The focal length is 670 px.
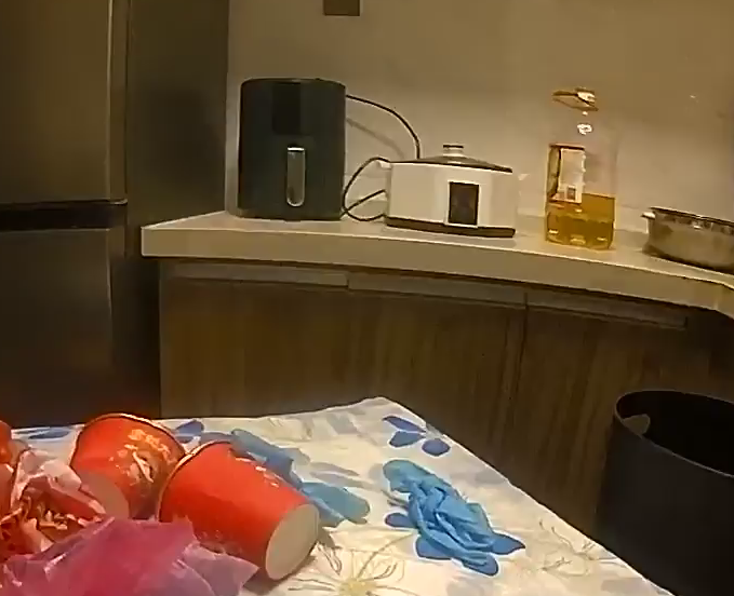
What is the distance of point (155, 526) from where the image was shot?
0.27 meters

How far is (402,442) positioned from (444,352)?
1.466 ft

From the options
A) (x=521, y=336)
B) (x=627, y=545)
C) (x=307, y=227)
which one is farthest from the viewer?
(x=307, y=227)

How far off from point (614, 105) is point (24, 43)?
130.1 centimetres

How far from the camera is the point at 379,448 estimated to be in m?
0.63

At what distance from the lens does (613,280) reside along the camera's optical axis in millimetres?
1043

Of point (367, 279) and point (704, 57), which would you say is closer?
point (367, 279)

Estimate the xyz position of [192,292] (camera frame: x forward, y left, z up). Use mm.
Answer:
(1090, 287, 14)

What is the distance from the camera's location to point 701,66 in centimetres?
151.3

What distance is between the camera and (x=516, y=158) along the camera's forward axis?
1.57 metres

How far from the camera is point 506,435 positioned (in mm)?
1111

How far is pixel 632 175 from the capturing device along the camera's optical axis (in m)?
1.57

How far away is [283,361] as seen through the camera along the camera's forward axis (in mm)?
1106

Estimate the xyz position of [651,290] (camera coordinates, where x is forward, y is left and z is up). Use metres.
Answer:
(1.042, -0.471, 0.029)

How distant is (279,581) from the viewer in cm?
36.9

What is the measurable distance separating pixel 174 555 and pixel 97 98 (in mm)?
804

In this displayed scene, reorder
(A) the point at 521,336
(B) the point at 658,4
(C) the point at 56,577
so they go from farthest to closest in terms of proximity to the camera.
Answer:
(B) the point at 658,4 > (A) the point at 521,336 > (C) the point at 56,577

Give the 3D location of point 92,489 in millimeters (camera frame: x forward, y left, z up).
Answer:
(380, 171, -117)

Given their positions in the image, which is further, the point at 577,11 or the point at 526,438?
the point at 577,11

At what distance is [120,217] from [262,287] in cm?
25.6

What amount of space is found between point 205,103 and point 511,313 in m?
0.80

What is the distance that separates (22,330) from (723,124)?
167.1 centimetres

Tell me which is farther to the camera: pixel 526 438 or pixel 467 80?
pixel 467 80
